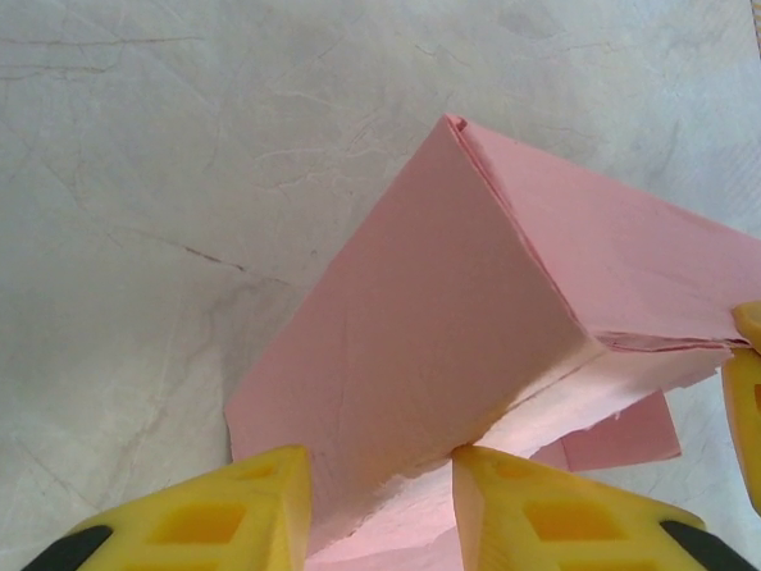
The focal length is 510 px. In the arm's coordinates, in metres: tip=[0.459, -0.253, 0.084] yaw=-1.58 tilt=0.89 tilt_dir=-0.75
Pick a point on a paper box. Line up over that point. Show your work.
Paper box: at (563, 293)
Spot straight below the gripper: (382, 473)
Error right in the picture: about 0.002 m
Error up in the picture: about 0.029 m
Picture right, in the arm's axes = (cos(yaw), sin(yaw)) = (cos(-1.58), sin(-1.58)) = (-0.009, -1.000)
Picture up, in the arm's axes = (-sin(yaw), cos(yaw)) = (1.000, -0.009)
Move = error right * picture right + error up * picture up = 0.002 * (-0.009, -1.000) + 0.029 * (1.000, -0.009) = (0.029, -0.002) m
New position = tip + move = (0.459, -0.253) + (0.029, -0.002) = (0.488, -0.255) m
Distance to move = sqrt(0.029^2 + (-0.002)^2) = 0.029 m
Lined up already (within 0.02 m)? 0.029 >= 0.02, so no
